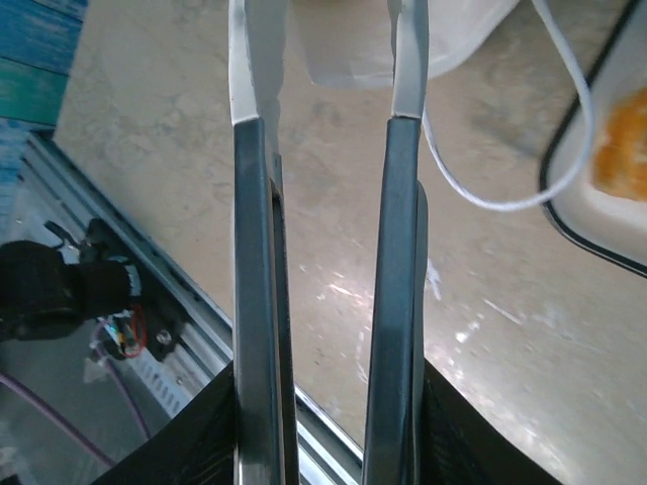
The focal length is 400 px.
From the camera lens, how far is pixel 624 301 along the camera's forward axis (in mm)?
225

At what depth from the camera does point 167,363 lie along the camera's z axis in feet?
1.431

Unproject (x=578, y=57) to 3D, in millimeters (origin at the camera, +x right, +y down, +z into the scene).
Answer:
(151, -108, 231)

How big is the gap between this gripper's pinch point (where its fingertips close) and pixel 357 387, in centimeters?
23.8

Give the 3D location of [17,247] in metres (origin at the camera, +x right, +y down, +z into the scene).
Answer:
(-0.277, 0.006, 0.355)

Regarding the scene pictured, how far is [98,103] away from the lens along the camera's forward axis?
487mm

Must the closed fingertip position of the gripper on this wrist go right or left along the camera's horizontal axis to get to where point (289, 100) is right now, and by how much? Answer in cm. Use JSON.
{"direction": "left", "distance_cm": 3.1}

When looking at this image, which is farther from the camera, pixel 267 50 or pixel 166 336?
pixel 166 336

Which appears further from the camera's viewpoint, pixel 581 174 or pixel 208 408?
pixel 581 174

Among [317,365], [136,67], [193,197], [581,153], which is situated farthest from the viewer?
[136,67]

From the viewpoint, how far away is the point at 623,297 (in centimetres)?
22.5

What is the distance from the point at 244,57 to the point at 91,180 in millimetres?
502

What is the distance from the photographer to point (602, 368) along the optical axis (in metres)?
0.231

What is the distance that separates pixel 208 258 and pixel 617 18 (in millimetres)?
361

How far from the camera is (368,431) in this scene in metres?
0.075

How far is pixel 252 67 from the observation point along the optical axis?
8.9 centimetres

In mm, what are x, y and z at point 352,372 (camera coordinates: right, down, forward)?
(23, 106, 318)

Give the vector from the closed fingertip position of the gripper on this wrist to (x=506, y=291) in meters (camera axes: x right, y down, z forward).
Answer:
(0.118, 0.001, 0.161)

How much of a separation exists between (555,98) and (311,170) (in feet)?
0.587

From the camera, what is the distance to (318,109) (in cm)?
32.5

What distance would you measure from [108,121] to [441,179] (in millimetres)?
411

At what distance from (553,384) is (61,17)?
0.698 meters

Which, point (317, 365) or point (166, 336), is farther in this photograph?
point (166, 336)

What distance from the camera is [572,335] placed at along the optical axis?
238 millimetres

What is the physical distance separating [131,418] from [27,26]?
0.519 m

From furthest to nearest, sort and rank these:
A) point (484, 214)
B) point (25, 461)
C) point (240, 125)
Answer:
point (25, 461) → point (484, 214) → point (240, 125)

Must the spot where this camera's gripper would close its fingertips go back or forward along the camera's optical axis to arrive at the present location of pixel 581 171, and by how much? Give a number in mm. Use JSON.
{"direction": "forward", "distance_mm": 125}
